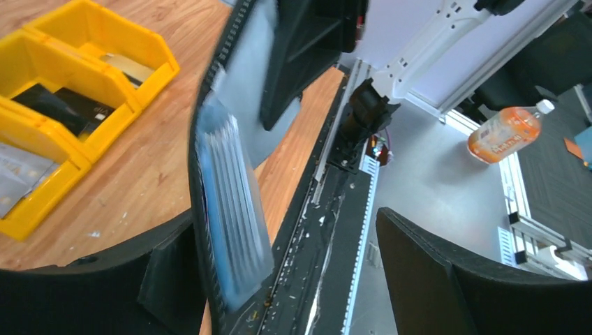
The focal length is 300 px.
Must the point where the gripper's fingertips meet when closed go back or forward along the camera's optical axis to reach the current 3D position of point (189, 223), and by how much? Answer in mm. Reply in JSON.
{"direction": "back", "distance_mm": 40}

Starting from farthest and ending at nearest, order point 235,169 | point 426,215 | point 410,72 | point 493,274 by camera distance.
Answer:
point 426,215 → point 410,72 → point 235,169 → point 493,274

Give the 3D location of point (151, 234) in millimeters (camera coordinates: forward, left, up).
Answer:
(100, 50, -21)

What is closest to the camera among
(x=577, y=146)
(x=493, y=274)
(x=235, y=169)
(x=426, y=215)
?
(x=493, y=274)

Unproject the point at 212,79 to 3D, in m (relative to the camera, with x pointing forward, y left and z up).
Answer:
(0.109, 0.032, 0.033)

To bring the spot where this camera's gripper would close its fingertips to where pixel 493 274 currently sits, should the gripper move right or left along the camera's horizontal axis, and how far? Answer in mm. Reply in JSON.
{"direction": "right", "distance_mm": 42}

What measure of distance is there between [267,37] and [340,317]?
43.3 cm

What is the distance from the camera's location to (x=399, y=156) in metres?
0.714

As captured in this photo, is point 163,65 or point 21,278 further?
point 163,65

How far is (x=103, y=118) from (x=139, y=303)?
19.44 inches

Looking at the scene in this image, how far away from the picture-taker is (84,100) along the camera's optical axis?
1.541 feet

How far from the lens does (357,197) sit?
23.48 inches

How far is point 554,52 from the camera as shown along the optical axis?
208.6 centimetres

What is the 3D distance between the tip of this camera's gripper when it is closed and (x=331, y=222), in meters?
0.405

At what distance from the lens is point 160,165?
0.476 metres

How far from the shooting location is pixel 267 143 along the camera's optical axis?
6.91 inches

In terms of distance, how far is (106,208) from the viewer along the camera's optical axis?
0.415 metres

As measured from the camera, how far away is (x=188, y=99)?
0.563 metres

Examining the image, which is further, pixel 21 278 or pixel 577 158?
pixel 577 158

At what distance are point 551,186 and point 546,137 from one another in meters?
0.787

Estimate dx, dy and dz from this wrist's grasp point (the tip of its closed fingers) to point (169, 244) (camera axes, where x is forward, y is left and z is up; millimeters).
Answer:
(-60, 39, -3)

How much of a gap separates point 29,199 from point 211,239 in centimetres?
38.7

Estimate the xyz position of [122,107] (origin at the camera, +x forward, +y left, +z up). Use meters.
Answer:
(0.455, 0.272, 0.097)

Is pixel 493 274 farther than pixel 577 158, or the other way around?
pixel 577 158

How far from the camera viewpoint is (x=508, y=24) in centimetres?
68.5

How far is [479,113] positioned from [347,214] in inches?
90.33

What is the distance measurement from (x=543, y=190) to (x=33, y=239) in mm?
3316
